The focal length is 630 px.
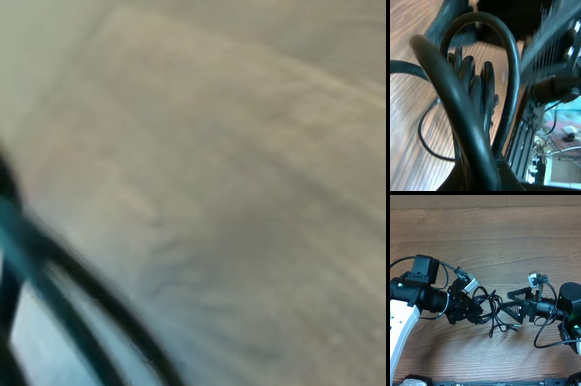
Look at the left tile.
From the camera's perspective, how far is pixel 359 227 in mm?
359

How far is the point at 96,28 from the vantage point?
2.958 ft

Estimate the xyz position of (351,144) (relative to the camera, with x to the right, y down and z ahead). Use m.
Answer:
(0.096, -0.030, 0.397)

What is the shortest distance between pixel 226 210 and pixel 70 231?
21.4 centimetres

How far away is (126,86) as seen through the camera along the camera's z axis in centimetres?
70.5

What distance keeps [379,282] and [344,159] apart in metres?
0.090

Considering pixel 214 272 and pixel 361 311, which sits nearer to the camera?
pixel 361 311

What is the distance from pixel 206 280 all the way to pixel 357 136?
5.26 inches

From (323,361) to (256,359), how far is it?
4.4 cm

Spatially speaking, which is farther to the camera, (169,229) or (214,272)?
(169,229)

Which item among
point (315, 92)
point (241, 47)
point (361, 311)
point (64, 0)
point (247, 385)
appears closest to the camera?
point (361, 311)

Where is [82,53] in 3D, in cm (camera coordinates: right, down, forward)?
(-15.9, -20.0, 88.0)

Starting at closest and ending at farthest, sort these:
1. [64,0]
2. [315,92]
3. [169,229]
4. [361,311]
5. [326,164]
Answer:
[361,311]
[326,164]
[315,92]
[169,229]
[64,0]

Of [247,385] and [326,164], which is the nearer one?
[247,385]

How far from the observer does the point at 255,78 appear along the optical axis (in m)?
0.517

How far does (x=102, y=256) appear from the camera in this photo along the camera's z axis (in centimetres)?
54.2

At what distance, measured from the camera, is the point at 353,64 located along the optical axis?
0.436m

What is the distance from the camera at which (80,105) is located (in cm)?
77.5

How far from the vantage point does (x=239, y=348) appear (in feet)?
1.233

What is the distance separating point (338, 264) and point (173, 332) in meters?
0.125

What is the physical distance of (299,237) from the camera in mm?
387

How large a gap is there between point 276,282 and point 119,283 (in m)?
0.161

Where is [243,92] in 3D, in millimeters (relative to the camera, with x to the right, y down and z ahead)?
(40, -83, 518)
